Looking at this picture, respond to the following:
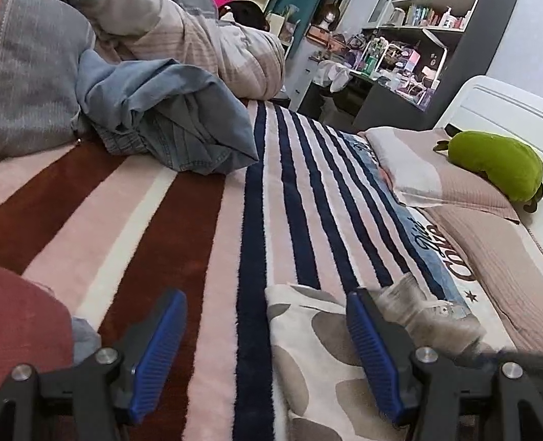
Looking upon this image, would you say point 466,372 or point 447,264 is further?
point 447,264

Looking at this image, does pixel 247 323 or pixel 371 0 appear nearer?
pixel 247 323

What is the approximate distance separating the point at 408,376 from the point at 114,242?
0.28 metres

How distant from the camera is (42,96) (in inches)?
11.84

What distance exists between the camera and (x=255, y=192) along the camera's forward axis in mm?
499

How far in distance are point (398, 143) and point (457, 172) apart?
0.929 feet

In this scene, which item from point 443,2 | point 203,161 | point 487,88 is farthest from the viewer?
point 443,2

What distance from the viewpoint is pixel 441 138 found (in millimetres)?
1166

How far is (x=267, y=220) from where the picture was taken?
0.44 m

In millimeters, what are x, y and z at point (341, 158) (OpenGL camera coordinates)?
(214, 188, -930)

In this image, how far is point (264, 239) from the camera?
15.82 inches

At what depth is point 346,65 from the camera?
236.6 centimetres

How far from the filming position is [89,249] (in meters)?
0.25

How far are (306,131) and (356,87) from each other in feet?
2.54

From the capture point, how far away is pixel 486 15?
3.603ft

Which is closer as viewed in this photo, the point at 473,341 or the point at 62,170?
the point at 473,341

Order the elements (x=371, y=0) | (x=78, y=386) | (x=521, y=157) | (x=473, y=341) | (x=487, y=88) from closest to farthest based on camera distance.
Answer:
(x=78, y=386)
(x=473, y=341)
(x=521, y=157)
(x=487, y=88)
(x=371, y=0)

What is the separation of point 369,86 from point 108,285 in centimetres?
151.4

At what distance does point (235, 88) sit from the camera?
869mm

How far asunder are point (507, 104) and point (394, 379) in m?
1.47

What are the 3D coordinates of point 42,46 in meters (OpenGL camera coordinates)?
(-0.303, 0.229, -0.283)

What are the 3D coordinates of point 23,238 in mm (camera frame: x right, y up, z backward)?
(-219, -18, -213)

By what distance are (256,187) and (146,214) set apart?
0.22 metres
